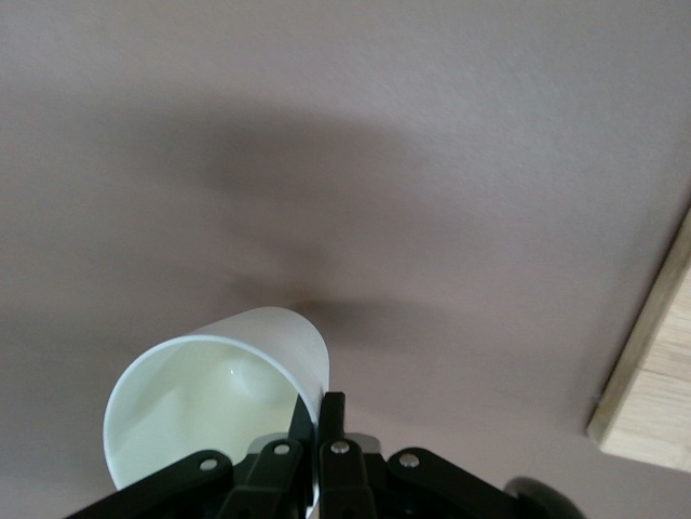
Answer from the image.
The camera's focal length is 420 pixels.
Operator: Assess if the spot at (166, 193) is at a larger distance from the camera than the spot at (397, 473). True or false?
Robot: true
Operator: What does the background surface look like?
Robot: It is a plain, smooth, greyish surface with soft shadows on it.
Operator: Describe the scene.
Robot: A black gripper holds the rim of a white cup that is tilted so its open end shows. Behind it is a plain greyish surface with soft shadows. The corner of a light wooden object shows at the right edge.
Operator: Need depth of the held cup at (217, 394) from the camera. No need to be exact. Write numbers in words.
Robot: one hundred ninety-three millimetres
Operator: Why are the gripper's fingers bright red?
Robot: They aren't red; the gripper's fingers are black.
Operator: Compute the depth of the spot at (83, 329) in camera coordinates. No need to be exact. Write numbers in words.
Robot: two hundred thirty-four millimetres
